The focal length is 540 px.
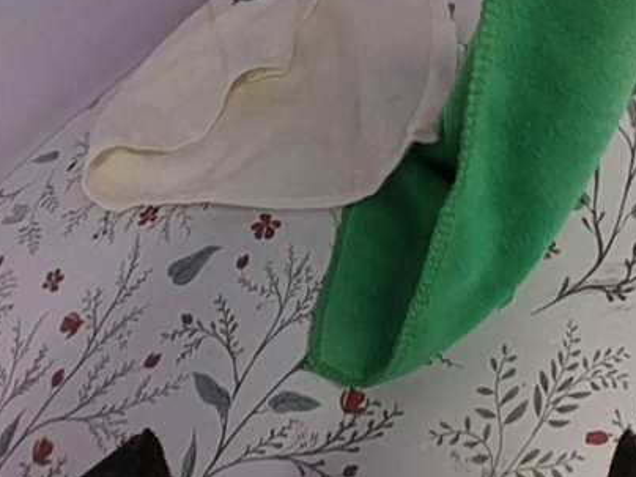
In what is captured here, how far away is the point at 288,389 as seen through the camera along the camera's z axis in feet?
0.762

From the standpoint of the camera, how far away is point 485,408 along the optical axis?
20.4 centimetres

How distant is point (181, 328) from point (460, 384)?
138 mm

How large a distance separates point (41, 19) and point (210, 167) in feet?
0.691

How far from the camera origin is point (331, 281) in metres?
0.259

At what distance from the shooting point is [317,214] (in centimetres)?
28.5

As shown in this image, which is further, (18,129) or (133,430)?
(18,129)

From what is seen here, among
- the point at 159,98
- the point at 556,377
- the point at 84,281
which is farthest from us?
the point at 159,98

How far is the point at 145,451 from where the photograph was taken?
9.4 centimetres

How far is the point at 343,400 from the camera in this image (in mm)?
223

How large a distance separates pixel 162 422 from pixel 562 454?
17.5 cm

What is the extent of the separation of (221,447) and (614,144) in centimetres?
25.5

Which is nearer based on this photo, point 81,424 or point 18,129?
point 81,424

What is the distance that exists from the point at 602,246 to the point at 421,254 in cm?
8.8

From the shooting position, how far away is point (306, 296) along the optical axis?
258mm

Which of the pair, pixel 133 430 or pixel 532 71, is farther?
pixel 133 430

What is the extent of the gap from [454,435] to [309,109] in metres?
0.215

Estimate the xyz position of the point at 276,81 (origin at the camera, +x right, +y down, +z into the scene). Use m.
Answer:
(-0.030, -0.108, 0.358)

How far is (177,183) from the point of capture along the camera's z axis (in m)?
0.323

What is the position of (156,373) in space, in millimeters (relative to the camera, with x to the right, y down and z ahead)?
(-80, 67, 253)

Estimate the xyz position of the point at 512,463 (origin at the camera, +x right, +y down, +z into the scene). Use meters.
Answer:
(0.073, 0.090, 0.189)

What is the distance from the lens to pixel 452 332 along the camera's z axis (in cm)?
21.5

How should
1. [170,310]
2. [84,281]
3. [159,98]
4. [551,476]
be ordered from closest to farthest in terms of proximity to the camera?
1. [551,476]
2. [170,310]
3. [84,281]
4. [159,98]
